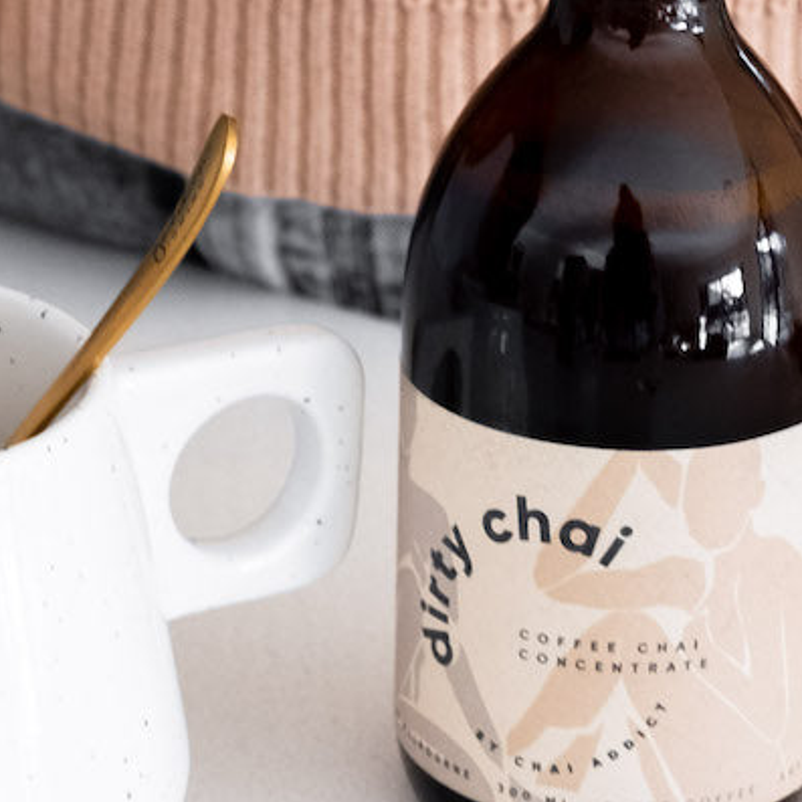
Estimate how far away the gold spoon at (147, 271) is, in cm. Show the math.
Edge pixels: (237, 123), (30, 439)
Real size parallel to the image plane ≈ 6.8 cm
Size in the image = √((237 − 30)² + (439 − 123)²) = 378 px
Focal length ≈ 2500 px
Distance = focal length × real size ÷ size in the image = 2500 × 6.8 ÷ 378 = 45.0 cm
